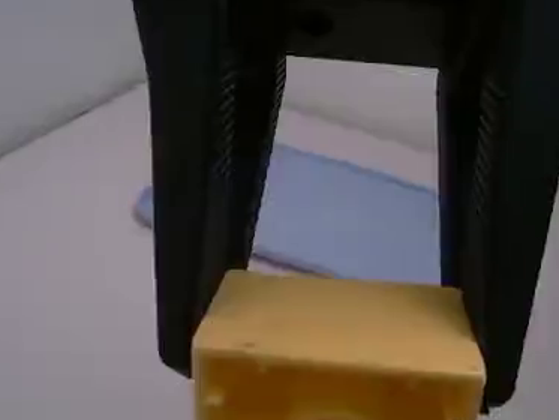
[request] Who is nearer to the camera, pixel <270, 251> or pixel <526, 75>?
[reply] Pixel <526, 75>
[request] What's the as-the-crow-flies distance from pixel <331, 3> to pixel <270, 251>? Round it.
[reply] 0.47 m
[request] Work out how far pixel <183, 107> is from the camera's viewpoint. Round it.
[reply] 0.07 m
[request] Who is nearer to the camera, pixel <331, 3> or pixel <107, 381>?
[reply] Pixel <331, 3>
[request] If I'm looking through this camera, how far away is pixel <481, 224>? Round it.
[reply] 0.07 m
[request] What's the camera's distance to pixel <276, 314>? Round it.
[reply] 0.07 m
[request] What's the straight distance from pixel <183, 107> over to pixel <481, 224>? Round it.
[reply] 0.04 m
